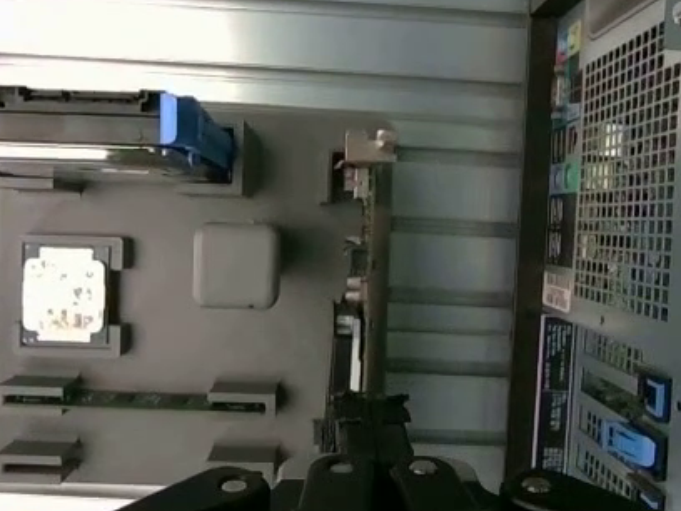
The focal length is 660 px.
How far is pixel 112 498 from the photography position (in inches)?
14.81

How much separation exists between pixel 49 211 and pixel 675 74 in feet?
1.02

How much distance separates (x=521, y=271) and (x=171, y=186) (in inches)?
7.75

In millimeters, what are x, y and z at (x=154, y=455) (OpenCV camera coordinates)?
(-103, 110, 368)

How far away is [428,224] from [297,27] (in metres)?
0.13

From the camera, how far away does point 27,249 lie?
0.35 m

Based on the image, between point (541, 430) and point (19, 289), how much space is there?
0.961ft

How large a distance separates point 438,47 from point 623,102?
4.82 inches

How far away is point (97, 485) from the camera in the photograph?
37.6 cm

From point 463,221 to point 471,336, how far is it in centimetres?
6.5

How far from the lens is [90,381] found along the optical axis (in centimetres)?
36.3

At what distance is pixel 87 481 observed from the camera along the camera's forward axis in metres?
0.37

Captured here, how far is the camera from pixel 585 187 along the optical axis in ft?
1.01

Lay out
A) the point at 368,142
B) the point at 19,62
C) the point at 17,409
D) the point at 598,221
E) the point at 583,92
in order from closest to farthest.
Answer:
the point at 368,142 < the point at 598,221 < the point at 583,92 < the point at 17,409 < the point at 19,62

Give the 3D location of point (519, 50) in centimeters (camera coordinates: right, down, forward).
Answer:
(10.1, -11.5, 36.4)

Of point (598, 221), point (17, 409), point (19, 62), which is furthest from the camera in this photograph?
point (19, 62)

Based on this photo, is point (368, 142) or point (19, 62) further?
point (19, 62)

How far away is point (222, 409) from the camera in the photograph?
1.122 feet

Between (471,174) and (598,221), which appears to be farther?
(471,174)

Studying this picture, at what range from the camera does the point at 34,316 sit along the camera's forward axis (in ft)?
1.14

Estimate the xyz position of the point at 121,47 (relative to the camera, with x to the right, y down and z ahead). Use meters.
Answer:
(-0.123, -0.117, 0.361)

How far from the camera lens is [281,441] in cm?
37.0
